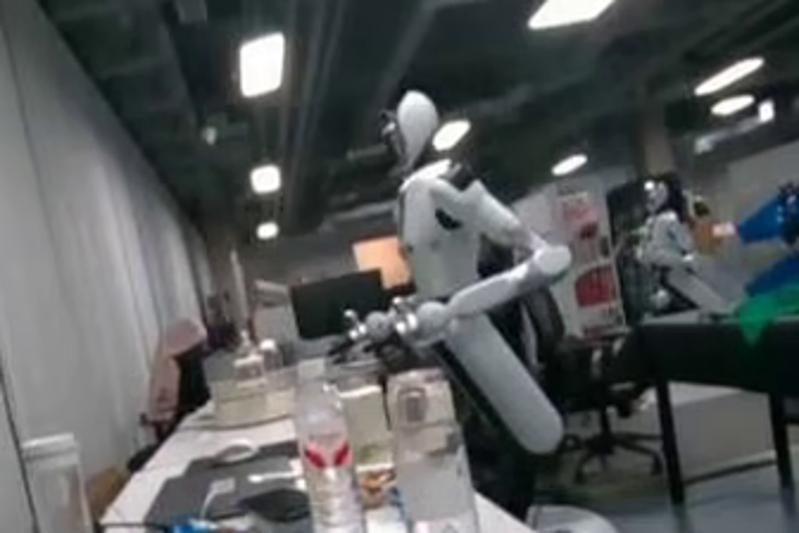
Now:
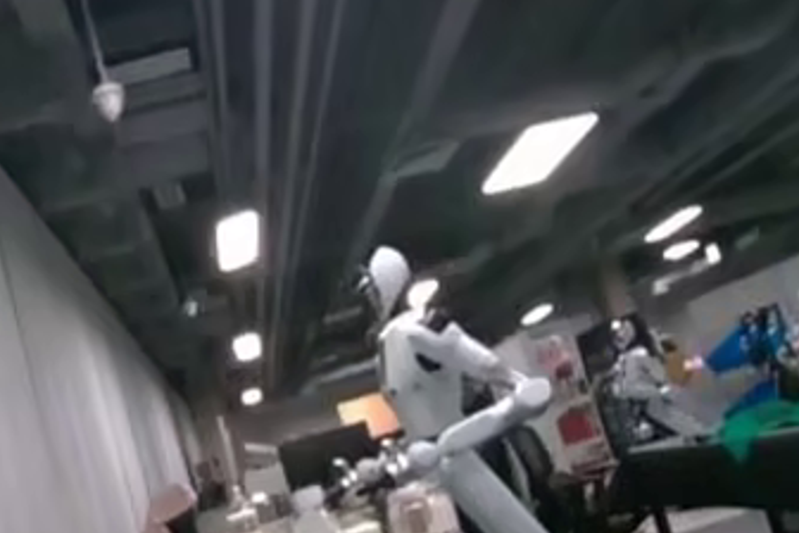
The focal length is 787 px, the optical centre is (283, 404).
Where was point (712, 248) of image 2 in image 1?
[766, 105]
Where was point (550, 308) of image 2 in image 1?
[583, 159]
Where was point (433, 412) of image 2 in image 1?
[448, 272]
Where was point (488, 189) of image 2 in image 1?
[534, 24]
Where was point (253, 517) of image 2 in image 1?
[259, 364]
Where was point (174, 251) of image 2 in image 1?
[195, 71]
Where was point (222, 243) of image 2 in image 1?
[245, 66]
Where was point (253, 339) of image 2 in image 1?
[272, 170]
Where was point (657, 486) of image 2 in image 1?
[664, 361]
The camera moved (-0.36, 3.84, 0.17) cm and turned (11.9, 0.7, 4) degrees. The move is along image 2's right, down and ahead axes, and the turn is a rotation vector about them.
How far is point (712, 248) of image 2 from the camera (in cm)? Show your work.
Same point in image 1: (766, 105)
Lens distortion: small
Without the rotation = (766, 105) rotated by (-11.9, -0.7, -4) degrees = (711, 252)
Parallax in y = 252 - 248 = 4 px, too small to triangulate
Depth by eye: about 754.5 cm
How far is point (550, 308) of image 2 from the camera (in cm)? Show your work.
Same point in image 1: (583, 159)
Lens distortion: small
Without the rotation = (583, 159) rotated by (-11.9, -0.7, -4) degrees = (548, 312)
Parallax in y = 312 - 308 = 4 px, too small to triangulate
Depth by eye: about 770.6 cm
